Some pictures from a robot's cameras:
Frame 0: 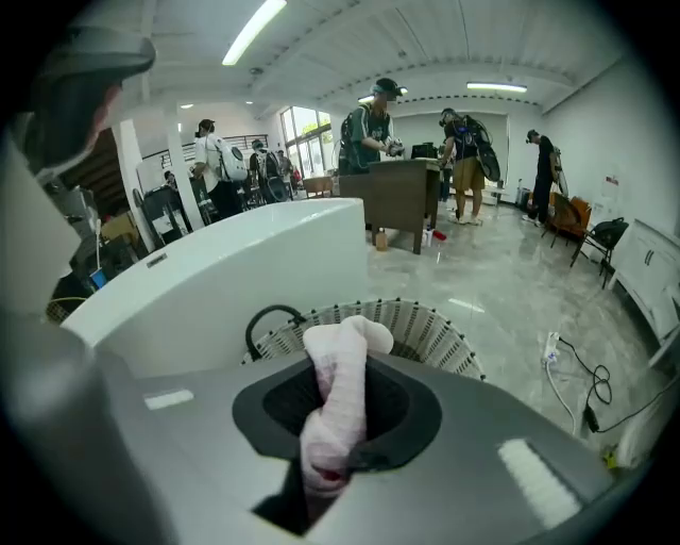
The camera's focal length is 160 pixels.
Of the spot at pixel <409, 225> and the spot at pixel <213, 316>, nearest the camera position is the spot at pixel <213, 316>.
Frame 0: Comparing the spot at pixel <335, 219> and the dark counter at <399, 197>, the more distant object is the dark counter at <399, 197>.
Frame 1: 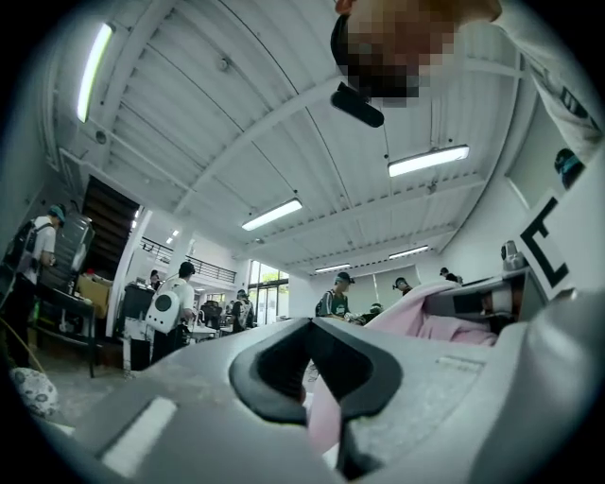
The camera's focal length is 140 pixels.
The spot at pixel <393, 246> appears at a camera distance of three hundred fifty-seven centimetres.
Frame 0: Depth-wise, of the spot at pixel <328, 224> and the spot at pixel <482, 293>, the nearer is the spot at pixel <328, 224>.
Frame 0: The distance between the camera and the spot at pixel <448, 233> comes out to one hundred sixty-six centimetres.
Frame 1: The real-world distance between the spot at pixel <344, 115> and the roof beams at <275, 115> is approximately seventy-two centimetres.
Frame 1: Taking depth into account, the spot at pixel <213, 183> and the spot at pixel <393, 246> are four hundred thirty centimetres apart.
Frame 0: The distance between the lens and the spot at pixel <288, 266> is thirty-six centimetres.
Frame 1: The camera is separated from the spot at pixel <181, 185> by one hundred fifty-six centimetres.
